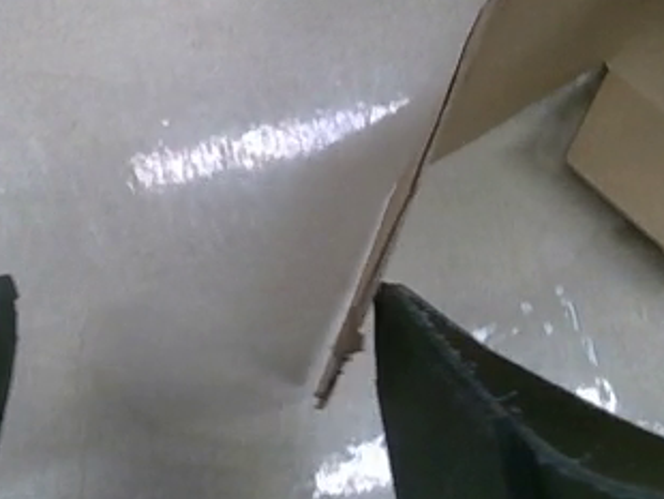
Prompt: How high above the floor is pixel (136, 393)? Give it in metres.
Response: 0.000 metres

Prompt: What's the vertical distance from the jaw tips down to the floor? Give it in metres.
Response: 0.055 metres

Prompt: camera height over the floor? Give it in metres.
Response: 0.205 metres

